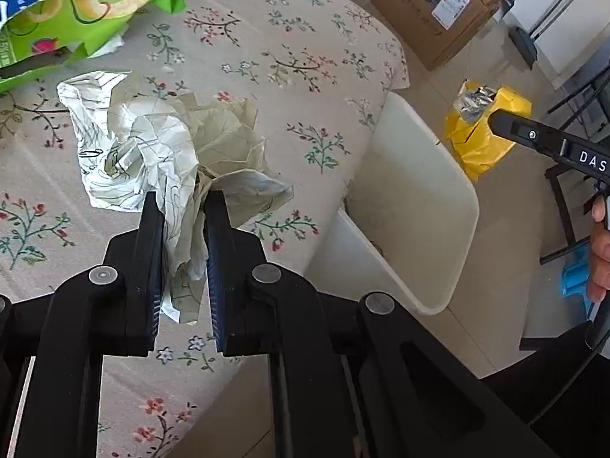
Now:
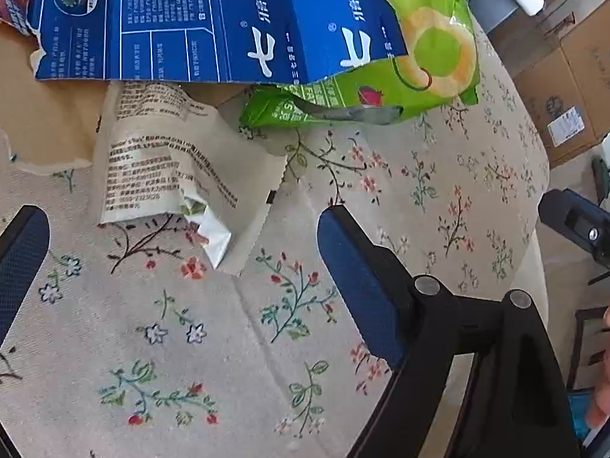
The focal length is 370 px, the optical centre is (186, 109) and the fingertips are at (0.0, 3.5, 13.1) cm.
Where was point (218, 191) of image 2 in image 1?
out of view
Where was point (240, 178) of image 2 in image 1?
out of view
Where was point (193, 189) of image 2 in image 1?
out of view
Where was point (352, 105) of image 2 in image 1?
[23, 59]
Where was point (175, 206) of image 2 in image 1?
out of view
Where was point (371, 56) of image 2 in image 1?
[8, 15]
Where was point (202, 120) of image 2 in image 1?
out of view
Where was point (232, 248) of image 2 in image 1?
out of view
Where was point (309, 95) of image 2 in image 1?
out of view
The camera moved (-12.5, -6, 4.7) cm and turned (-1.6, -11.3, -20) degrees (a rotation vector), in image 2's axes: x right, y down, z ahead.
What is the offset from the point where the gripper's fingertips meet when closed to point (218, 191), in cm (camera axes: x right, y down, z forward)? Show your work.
Match in image 1: out of view, so can't triangulate
Estimated depth ≈ 15.3 cm
Right of the camera = (x − centre x) × depth / focal length = (218 − 186) × 15.3 / 370 = 1.3 cm
Down from the camera = (y − centre y) × depth / focal length = (191 − 109) × 15.3 / 370 = 3.4 cm
From the fingertips = (right, down, depth) − fingertips = (1.3, 3.4, 15.3) − (0.0, 3.5, 13.1) = (1.3, -0.1, 2.2) cm
Between the fingers? no
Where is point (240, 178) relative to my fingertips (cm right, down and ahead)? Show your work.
Match in image 1: out of view, so can't triangulate
Estimated depth ≈ 17.1 cm
Right of the camera = (x − centre x) × depth / focal length = (240 − 186) × 17.1 / 370 = 2.5 cm
Down from the camera = (y − centre y) × depth / focal length = (178 − 109) × 17.1 / 370 = 3.2 cm
From the fingertips = (right, down, depth) − fingertips = (2.5, 3.2, 17.1) − (0.0, 3.5, 13.1) = (2.5, -0.3, 4.0) cm
Between the fingers? no
